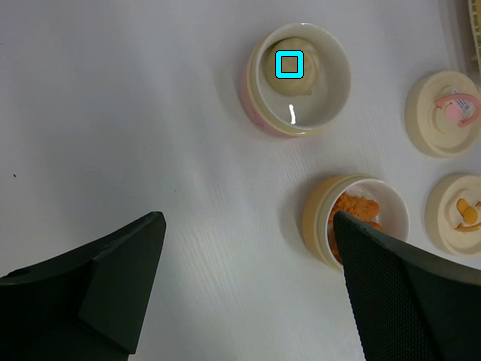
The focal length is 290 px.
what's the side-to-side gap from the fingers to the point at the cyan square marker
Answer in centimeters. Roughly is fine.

4 to the right

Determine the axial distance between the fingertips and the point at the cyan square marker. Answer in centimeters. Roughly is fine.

20

